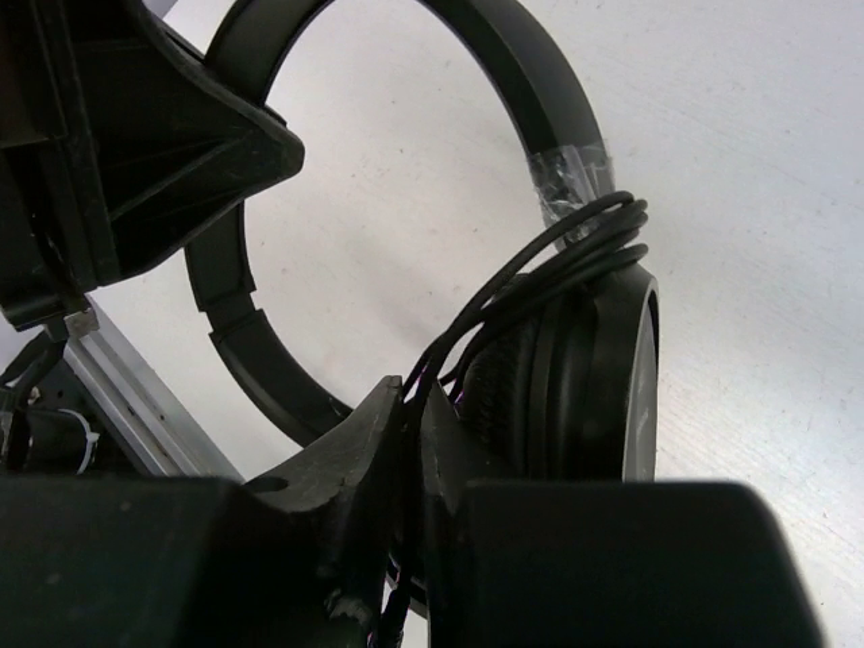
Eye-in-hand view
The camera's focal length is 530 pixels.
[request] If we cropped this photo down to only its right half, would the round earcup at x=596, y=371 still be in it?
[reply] Yes.
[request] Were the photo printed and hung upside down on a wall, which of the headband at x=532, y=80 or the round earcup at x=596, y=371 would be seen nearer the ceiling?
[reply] The round earcup.
